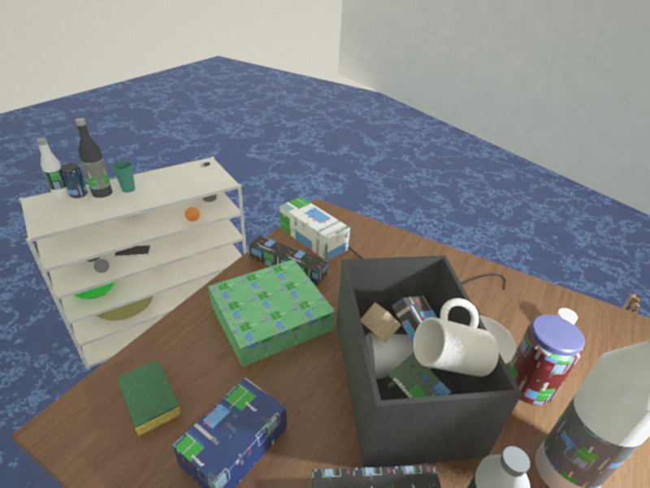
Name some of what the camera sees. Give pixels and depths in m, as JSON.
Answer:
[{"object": "box", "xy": [314, 228], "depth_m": 1.035}, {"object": "mug", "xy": [458, 343], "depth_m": 0.591}]

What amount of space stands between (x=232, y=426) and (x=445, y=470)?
1.090ft

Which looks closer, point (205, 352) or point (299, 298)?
point (205, 352)

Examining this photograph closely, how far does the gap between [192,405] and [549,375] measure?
59.8 centimetres

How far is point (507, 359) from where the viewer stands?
2.641 ft

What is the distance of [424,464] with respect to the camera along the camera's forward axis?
26.02 inches

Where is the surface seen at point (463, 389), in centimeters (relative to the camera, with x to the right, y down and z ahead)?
(23.9, 25.2, 73.5)

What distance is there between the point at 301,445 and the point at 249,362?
18.3 cm

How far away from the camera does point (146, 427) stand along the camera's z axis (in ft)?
2.211

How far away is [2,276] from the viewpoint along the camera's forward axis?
7.524 ft

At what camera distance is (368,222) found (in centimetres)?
119.4

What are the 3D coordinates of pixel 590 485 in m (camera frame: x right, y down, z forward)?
(0.374, 0.340, 0.600)

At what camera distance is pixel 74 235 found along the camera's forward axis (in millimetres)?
1694

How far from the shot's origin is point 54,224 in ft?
4.978

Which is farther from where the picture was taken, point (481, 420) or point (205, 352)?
point (205, 352)

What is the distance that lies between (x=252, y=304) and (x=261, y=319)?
1.74 inches

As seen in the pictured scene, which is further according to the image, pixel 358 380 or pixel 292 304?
pixel 292 304

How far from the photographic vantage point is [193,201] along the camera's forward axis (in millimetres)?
1938
